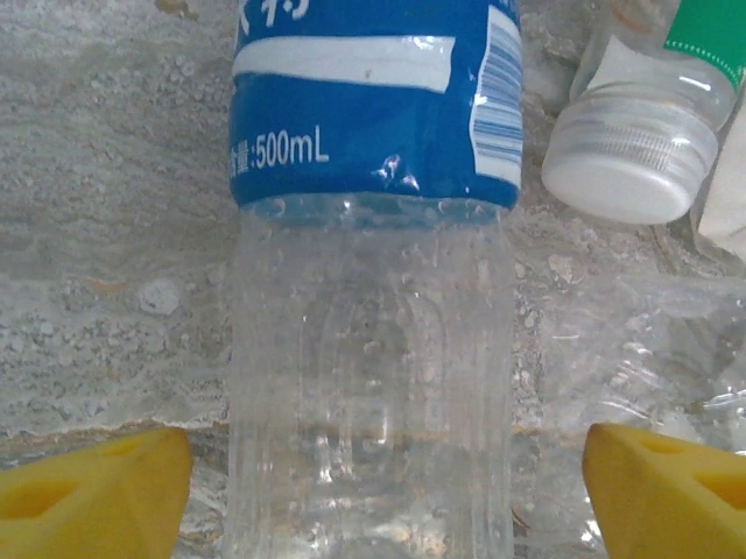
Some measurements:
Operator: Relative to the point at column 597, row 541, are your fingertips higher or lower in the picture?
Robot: higher
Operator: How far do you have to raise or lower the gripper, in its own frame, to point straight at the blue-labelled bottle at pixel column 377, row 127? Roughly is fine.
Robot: 6 centimeters up
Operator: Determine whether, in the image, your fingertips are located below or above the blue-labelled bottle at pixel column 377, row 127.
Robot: below
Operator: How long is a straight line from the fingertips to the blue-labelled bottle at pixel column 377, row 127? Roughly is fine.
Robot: about 6 centimeters
